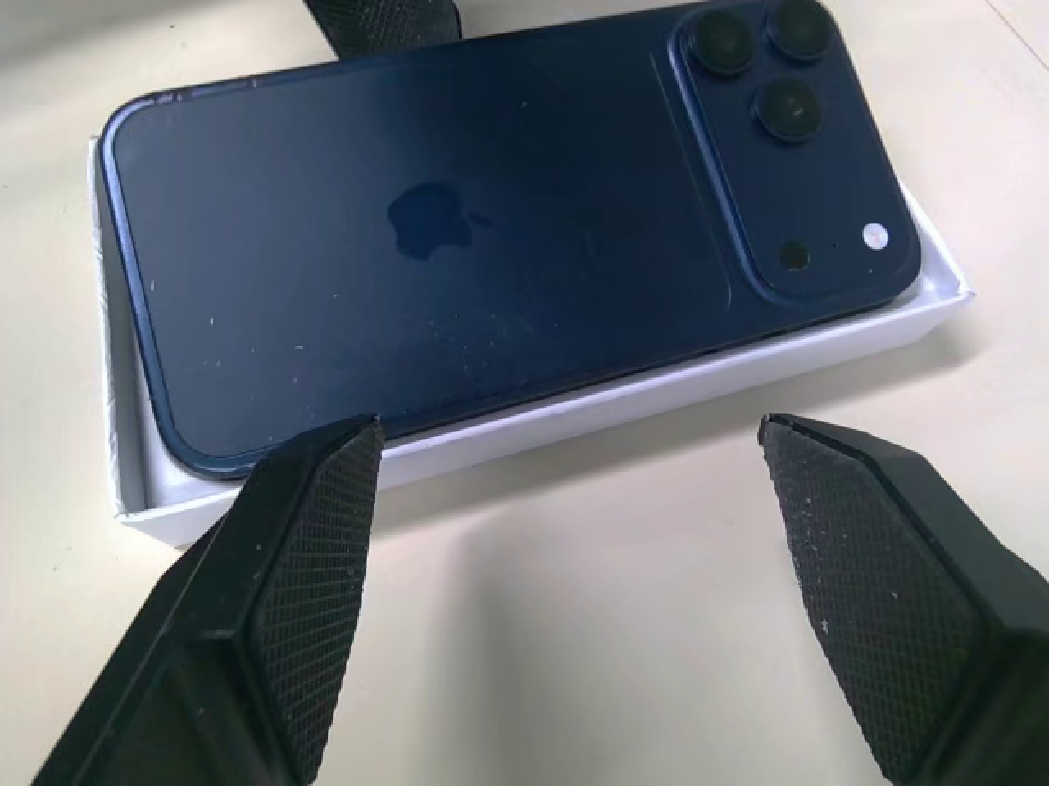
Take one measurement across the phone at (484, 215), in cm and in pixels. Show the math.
True span ≈ 16.5 cm
Edges: (131, 300), (872, 123)
Apparent span = sqrt((872 - 131)^2 + (300 - 123)^2) = 762 px
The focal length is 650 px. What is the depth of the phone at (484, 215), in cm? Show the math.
Distance = focal length * true span / apparent span = 650 * 16.5 / 762 = 14.1 cm
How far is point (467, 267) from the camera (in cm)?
12.9
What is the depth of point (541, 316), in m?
0.13
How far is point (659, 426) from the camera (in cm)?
14.4
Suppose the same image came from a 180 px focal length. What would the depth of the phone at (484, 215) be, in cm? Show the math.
Distance = focal length * true span / apparent span = 180 * 16.5 / 762 = 3.9 cm
